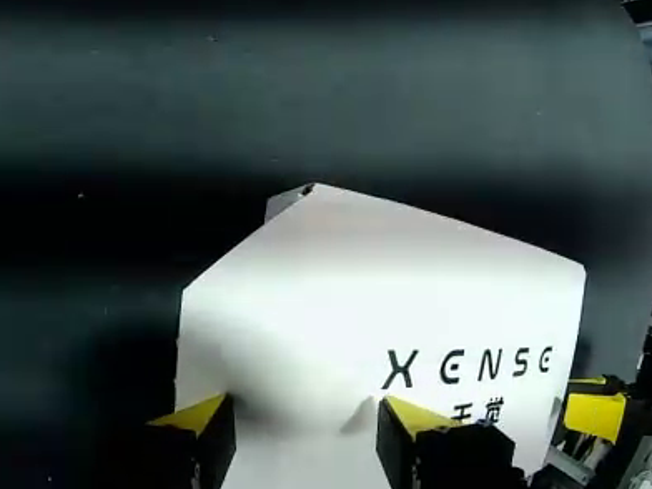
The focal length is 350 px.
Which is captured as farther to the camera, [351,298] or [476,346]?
[476,346]

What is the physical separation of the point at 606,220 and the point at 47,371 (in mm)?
433

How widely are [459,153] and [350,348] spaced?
0.127 metres

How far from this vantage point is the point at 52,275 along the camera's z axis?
0.108 m

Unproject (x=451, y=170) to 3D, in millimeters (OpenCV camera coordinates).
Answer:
(67, -40, 177)

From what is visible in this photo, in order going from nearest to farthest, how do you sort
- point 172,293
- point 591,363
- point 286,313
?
point 286,313 < point 172,293 < point 591,363

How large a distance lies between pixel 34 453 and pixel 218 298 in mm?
138

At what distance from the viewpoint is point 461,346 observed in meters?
0.130

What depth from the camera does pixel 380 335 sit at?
0.374ft

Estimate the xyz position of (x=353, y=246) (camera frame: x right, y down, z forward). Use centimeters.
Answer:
(0.8, 0.1, 10.9)

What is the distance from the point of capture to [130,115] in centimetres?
11.7

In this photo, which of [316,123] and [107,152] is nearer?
[107,152]

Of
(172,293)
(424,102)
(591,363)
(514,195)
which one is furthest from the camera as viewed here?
(591,363)

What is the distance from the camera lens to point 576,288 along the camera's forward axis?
175 mm

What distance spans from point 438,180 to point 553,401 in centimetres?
15.3

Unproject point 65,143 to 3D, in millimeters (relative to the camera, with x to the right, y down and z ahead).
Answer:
(-101, -42, 107)

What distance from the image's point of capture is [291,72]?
140 millimetres

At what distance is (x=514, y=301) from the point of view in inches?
5.66

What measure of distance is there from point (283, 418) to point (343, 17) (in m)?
0.175

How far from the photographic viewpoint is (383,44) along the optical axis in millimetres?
156

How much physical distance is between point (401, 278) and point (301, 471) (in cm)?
7.6

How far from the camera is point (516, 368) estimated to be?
148 mm
